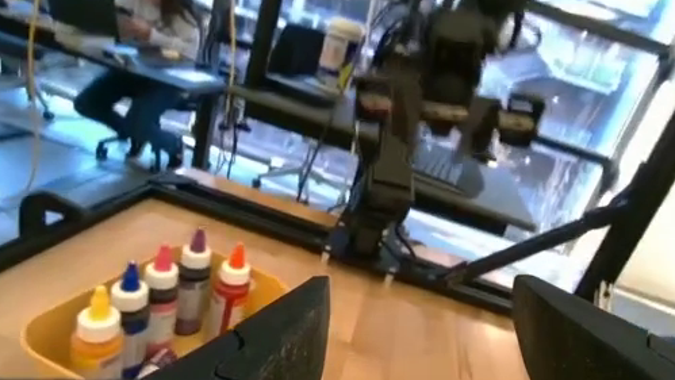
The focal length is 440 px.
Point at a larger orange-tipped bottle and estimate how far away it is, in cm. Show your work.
Location: (233, 280)
Opposite edges: (212, 289), (247, 295)
Span in the image = √((247 − 212)² + (295 − 289)²) = 36 px
Physical span ≈ 3.4 cm
Distance from the camera = focal length × physical span ÷ span in the image = 440 × 3.4 ÷ 36 = 41.6 cm
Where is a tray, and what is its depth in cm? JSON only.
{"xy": [46, 333], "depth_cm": 33.5}
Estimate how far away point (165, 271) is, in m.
0.39
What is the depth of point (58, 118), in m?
3.19
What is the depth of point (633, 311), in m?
3.12
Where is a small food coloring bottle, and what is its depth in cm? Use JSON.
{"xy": [196, 252], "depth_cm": 43.4}
